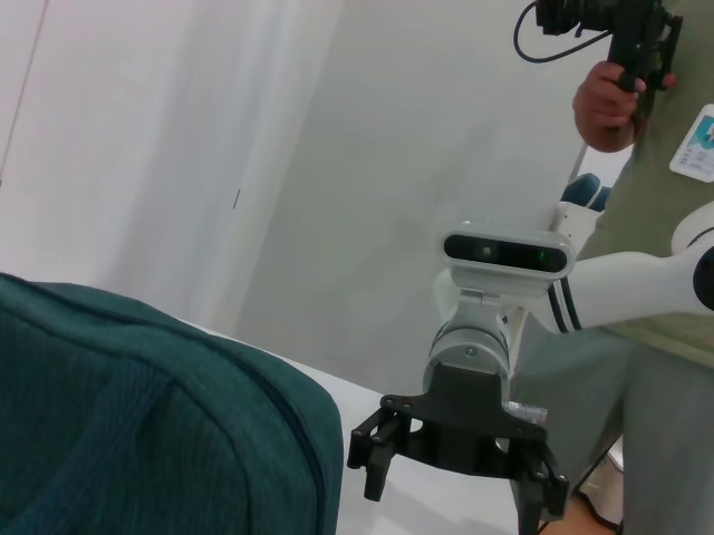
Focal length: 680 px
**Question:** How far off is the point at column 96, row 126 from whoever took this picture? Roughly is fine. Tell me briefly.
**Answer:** Roughly 0.7 m from the viewpoint.

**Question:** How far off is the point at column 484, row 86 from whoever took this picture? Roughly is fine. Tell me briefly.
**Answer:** Roughly 1.6 m from the viewpoint.

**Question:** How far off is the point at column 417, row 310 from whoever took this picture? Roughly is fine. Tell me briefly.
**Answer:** Roughly 1.7 m from the viewpoint.

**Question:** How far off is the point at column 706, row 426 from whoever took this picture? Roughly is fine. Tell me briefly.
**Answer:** Roughly 0.8 m from the viewpoint.

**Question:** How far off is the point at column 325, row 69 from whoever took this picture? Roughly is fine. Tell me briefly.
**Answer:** Roughly 1.6 m from the viewpoint.

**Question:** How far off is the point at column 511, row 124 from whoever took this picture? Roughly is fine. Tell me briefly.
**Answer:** Roughly 1.6 m from the viewpoint.

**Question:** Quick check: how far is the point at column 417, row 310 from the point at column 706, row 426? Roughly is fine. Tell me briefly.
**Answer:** roughly 0.9 m

